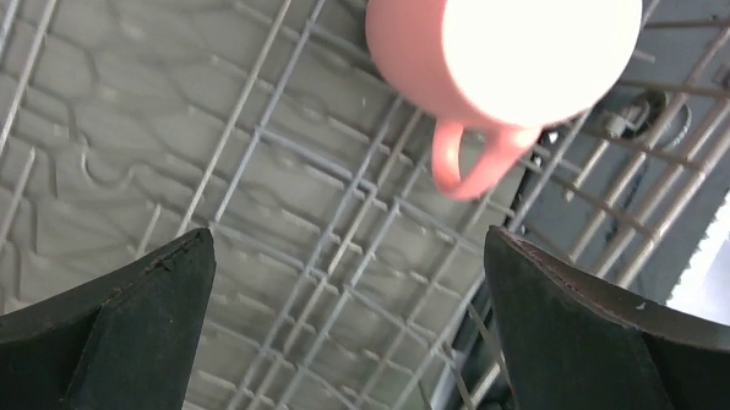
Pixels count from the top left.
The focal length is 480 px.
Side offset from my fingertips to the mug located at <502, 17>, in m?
0.04 to the right
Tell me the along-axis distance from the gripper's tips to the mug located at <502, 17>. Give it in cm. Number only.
4
